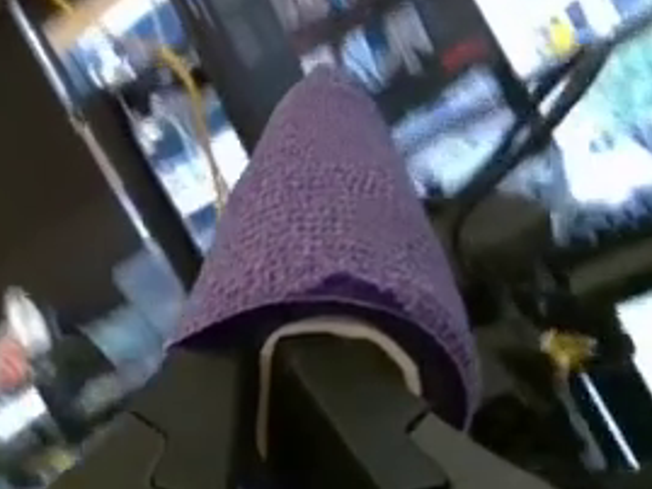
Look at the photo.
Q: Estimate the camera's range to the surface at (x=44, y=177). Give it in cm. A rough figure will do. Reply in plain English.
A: It's about 328 centimetres away.
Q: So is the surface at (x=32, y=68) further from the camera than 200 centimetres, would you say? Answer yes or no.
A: yes
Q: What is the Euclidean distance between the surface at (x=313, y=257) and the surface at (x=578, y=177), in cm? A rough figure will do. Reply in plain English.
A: About 99 centimetres apart.
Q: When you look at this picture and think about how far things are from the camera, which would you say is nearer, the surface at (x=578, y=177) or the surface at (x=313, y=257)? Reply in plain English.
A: The surface at (x=313, y=257) is in front.
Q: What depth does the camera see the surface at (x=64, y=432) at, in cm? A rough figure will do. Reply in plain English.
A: The camera is 212 centimetres from the surface at (x=64, y=432).
